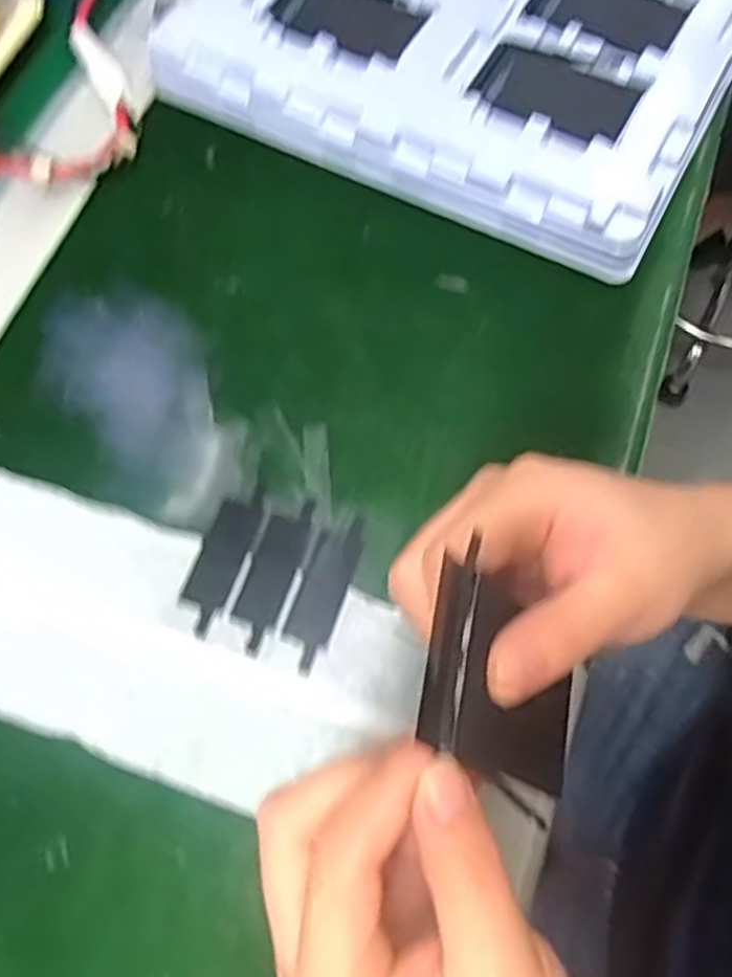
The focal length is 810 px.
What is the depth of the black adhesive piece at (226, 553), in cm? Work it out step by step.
Edge pixels: (259, 489), (194, 630)
Real size ~ 6.5 cm
Size in pixels = sqrt((259 - 194)**2 + (630 - 489)**2) = 155 px
Depth = focal length * real size / size in pixels = 810 * 6.5 / 155 = 34.0 cm
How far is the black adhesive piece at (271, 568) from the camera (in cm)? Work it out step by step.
Edge pixels: (311, 502), (248, 652)
Real size ~ 6.8 cm
Size in pixels = sqrt((311 - 248)**2 + (652 - 502)**2) = 163 px
Depth = focal length * real size / size in pixels = 810 * 6.8 / 163 = 33.8 cm
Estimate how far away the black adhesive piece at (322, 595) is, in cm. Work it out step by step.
Edge pixels: (357, 516), (299, 672)
Real size ~ 6.9 cm
Size in pixels = sqrt((357 - 299)**2 + (672 - 516)**2) = 166 px
Depth = focal length * real size / size in pixels = 810 * 6.9 / 166 = 33.7 cm
